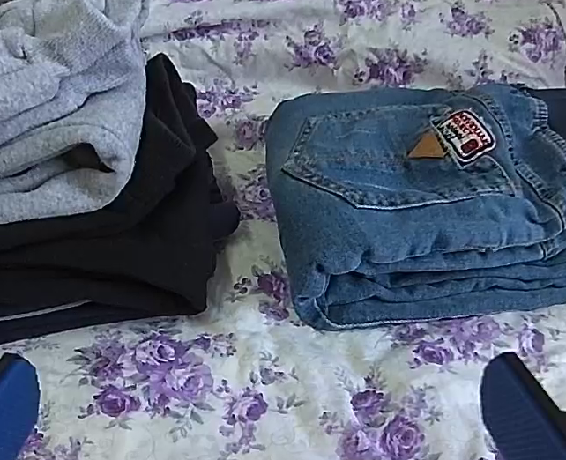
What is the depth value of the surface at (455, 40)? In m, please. That's 0.449 metres.
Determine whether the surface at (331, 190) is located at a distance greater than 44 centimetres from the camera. no
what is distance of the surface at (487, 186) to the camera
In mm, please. Estimated at 294 millimetres.
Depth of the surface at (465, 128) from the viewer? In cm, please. Close to 32.3 centimetres.
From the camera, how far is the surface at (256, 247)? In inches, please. Around 13.1 inches.
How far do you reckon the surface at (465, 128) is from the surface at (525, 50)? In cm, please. The distance is about 19.6 centimetres.
